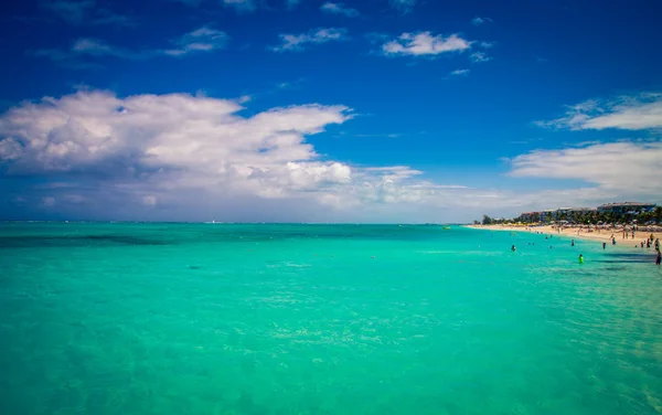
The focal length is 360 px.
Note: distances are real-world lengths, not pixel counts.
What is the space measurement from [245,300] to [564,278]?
85.9 ft

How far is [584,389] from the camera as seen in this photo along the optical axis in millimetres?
10695

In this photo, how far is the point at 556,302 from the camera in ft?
70.2

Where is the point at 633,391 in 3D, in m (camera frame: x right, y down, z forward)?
(8.79, 5.33, 10.46)

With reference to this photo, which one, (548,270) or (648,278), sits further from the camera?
(548,270)

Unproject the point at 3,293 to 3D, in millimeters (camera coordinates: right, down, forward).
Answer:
(-20398, 5332, 22469)

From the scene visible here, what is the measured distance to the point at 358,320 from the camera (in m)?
17.7

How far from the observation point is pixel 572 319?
17.8 m

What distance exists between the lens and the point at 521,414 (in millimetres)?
9375

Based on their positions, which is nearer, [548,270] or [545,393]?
[545,393]

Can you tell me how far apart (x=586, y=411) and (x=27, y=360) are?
1732 cm

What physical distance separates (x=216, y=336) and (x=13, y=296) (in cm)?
1562

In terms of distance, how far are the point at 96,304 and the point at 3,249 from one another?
140 ft

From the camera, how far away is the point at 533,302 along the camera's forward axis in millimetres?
21609

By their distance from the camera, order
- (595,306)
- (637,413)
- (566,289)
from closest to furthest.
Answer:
1. (637,413)
2. (595,306)
3. (566,289)

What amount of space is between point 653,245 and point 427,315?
69.5 metres

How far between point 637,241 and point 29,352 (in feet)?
326

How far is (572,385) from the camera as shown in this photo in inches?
430

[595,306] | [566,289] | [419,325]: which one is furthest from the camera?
[566,289]

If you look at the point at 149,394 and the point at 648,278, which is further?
the point at 648,278

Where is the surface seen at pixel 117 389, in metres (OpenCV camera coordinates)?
(-6.18, 5.25, 10.43)

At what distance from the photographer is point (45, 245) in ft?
191

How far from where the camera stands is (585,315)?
60.7ft
